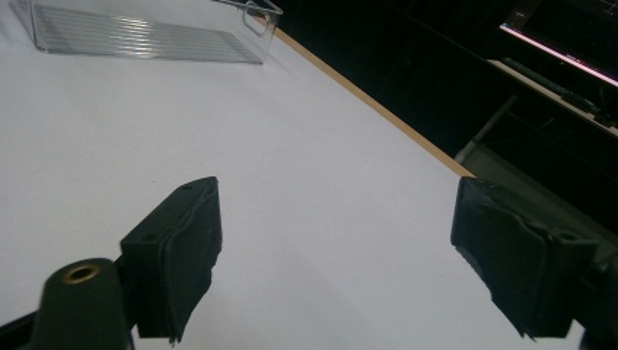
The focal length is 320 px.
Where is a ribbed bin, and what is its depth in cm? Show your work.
Position in the image: (146, 37)
Endpoints: (25, 32), (274, 32)
Span in pixels = 274 - 25 = 249 px
True span ≈ 25.5 cm
Distance from the camera = focal length · true span / span in pixels = 320 · 25.5 / 249 = 32.8 cm
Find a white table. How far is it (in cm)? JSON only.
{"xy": [292, 190], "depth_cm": 26.2}
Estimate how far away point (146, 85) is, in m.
0.294
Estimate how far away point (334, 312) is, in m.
0.191
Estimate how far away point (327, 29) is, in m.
1.501
